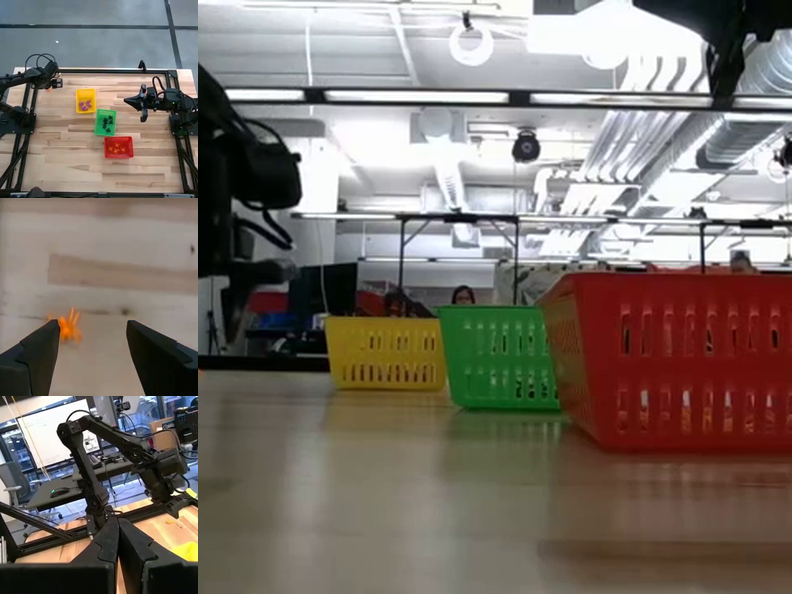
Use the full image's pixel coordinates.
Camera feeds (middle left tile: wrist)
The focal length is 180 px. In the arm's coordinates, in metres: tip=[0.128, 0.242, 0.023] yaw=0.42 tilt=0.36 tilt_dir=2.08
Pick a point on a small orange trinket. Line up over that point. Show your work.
Small orange trinket: at (69, 325)
Spot straight below the gripper: (93, 323)
Error right in the image ≈ -0.020 m
Error up in the image ≈ -0.002 m
Image right, in the arm's axes = (cos(yaw), sin(yaw)) = (cos(0.42), sin(0.42)) = (0.913, 0.408)
Image up, in the arm's axes = (-sin(yaw), cos(yaw)) = (-0.408, 0.913)
Move = error right * image right + error up * image up = -0.020 * (0.913, 0.408) + (-0.002) * (-0.408, 0.913) = (-0.017, -0.010) m
Target = tip + move = (0.128, 0.242) + (-0.017, -0.010) = (0.111, 0.232) m
Distance to move = sqrt((-0.017)^2 + (-0.010)^2) = 0.01972 m
Lined up before the move (within 0.02 m)? 0.01972 < 0.02, so yes
